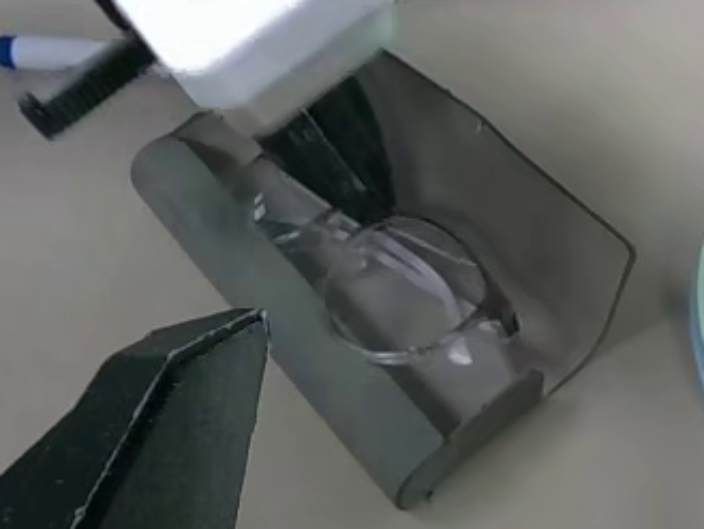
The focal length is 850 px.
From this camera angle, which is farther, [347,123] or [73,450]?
[347,123]

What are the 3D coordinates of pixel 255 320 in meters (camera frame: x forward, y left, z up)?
(0.107, 0.012, -0.007)

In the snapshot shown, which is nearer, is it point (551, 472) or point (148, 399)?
point (148, 399)

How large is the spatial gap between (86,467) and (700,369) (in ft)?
0.677

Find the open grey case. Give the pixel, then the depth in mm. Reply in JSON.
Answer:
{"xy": [396, 309], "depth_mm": 248}

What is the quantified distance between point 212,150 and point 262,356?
178 millimetres

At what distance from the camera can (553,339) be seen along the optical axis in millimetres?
251

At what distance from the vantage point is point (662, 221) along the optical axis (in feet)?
0.963

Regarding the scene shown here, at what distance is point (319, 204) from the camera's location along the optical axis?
26.5 cm

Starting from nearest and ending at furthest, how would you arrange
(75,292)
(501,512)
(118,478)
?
(118,478)
(501,512)
(75,292)

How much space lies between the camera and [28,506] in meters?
0.068

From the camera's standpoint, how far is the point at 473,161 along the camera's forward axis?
0.880ft

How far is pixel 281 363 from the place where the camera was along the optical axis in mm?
261

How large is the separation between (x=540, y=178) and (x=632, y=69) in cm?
10.8

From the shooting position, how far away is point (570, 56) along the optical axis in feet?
1.124

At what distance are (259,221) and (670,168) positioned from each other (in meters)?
0.156

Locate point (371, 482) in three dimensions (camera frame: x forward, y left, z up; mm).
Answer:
(245, -6, -63)

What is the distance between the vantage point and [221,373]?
9.3 centimetres
